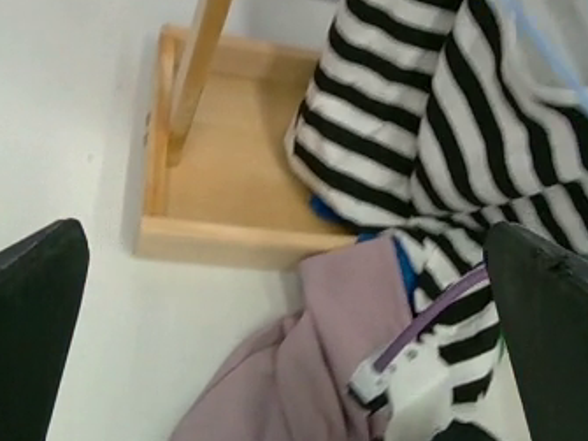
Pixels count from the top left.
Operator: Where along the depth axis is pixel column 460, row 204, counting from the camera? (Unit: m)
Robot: 0.576 m
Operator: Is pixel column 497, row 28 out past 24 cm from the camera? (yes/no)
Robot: yes
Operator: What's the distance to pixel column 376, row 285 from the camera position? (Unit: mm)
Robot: 610 mm
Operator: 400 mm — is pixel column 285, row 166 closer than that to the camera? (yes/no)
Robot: no
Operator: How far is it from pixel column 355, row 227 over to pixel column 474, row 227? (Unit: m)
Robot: 0.111 m
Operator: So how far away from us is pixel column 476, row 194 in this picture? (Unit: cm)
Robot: 55.3 cm
